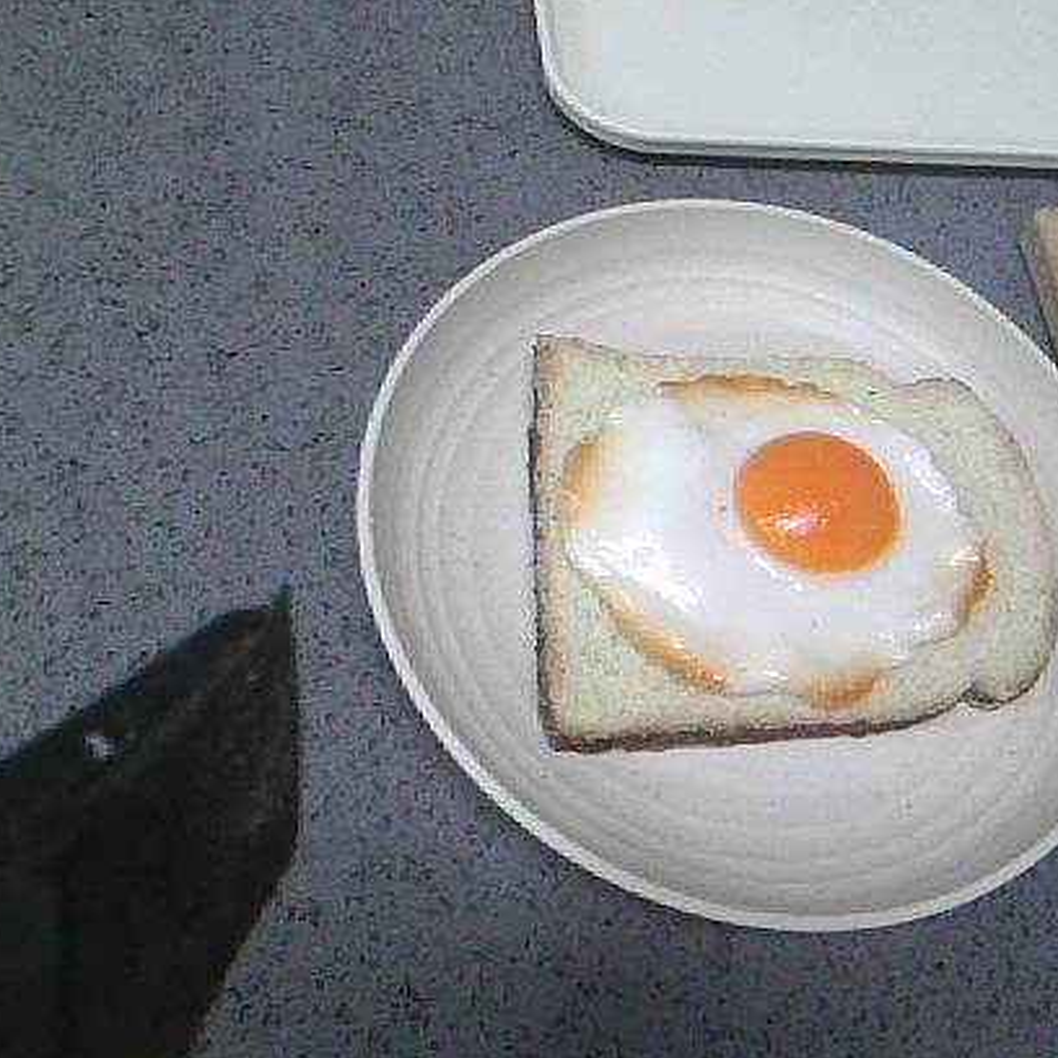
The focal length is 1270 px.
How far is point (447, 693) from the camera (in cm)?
27.6
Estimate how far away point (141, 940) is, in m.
0.079
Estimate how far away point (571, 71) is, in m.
0.418
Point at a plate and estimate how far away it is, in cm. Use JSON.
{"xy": [893, 828], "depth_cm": 29.3}
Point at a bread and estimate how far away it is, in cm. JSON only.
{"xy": [605, 693], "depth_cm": 28.5}
